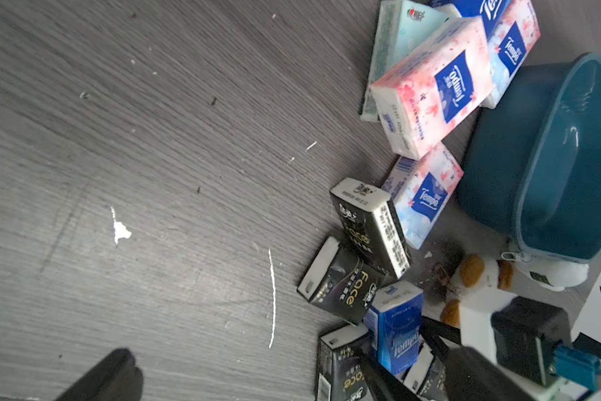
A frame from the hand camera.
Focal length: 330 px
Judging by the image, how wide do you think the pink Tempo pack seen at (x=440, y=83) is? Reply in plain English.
Width-wise, the pink Tempo pack seen at (x=440, y=83) comes in at 53 millimeters.

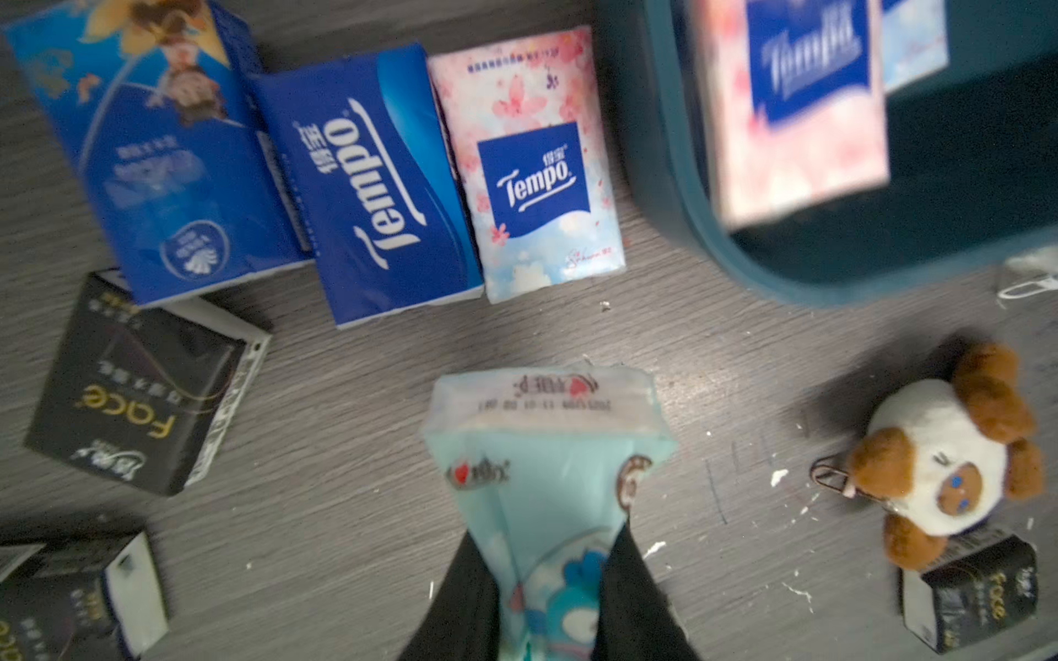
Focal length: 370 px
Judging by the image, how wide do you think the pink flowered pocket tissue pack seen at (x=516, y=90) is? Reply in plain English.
Width-wise, the pink flowered pocket tissue pack seen at (x=516, y=90) comes in at 47 millimeters.

